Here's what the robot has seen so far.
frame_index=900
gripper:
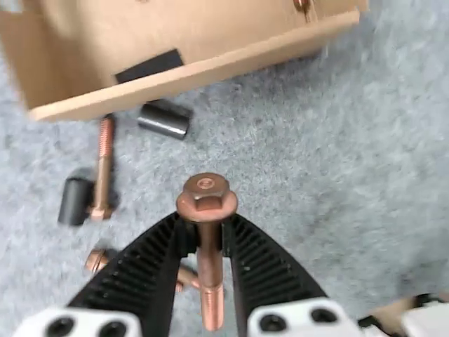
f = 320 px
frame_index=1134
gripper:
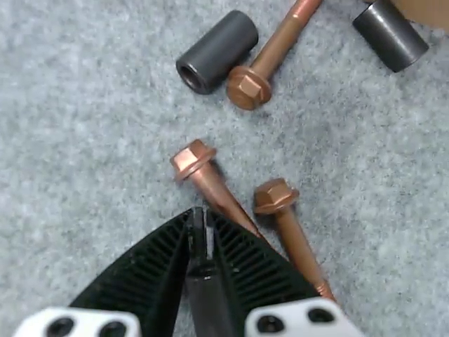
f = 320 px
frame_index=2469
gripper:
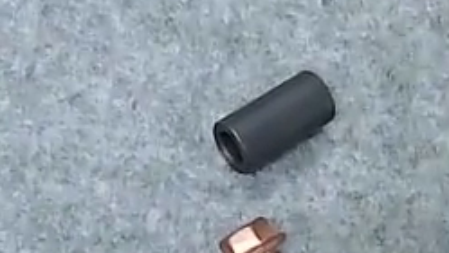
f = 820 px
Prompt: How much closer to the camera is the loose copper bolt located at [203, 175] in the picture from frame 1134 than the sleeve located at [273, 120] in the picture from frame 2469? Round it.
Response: 0.11 m

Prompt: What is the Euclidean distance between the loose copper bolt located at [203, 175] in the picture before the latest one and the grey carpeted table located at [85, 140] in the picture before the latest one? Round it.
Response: 0.05 m

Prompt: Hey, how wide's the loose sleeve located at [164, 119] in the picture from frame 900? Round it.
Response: 0.04 m

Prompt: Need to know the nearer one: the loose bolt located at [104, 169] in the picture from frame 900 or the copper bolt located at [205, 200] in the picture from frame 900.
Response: The copper bolt

